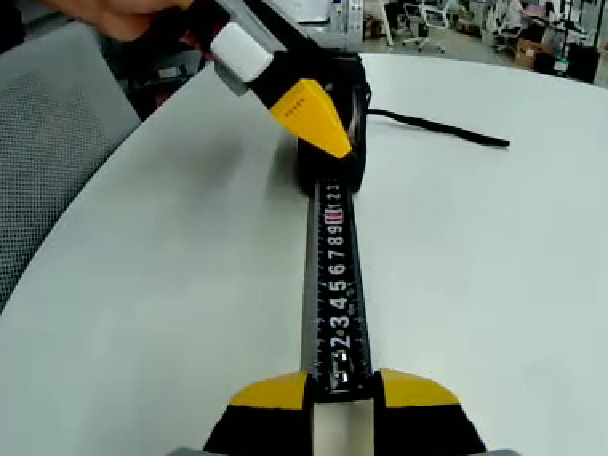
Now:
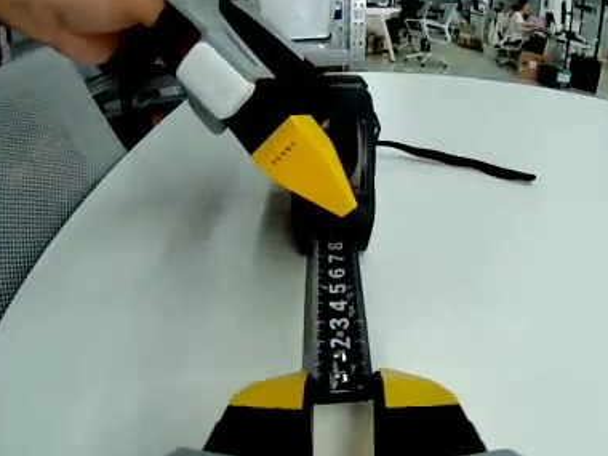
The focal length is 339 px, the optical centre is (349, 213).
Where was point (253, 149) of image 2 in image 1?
[270, 105]
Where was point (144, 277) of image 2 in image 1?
[167, 218]
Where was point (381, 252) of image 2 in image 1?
[371, 196]
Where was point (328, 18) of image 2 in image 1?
[327, 2]
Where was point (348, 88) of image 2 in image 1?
[346, 61]
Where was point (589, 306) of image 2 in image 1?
[553, 247]
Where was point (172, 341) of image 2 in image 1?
[193, 264]
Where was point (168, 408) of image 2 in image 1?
[189, 316]
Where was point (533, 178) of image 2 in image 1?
[508, 144]
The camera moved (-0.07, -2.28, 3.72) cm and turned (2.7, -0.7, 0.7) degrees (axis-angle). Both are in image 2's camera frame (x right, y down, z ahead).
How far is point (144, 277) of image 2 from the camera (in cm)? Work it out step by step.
Match in image 1: (167, 218)
Lens distortion: too large to triangulate
Estimated depth ≈ 17.0 cm
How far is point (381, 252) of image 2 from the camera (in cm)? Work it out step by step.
Match in image 1: (371, 196)
Lens distortion: small
Corrected for the turn = (371, 196) rotated by (-2.7, 0.7, -0.7) degrees = (375, 212)
Disparity in y = 212 - 252 = -40 px
Pixels from centre = 212 - 213 = -1 px
Depth = (focal length * move down - pixels from centre * move ahead) / disparity = (339 * (-2.28) - (-1) * 3.72) / (-40) = (-772.92 - (-3.72)) / (-40) = -769.2 / (-40) = 19.2 cm
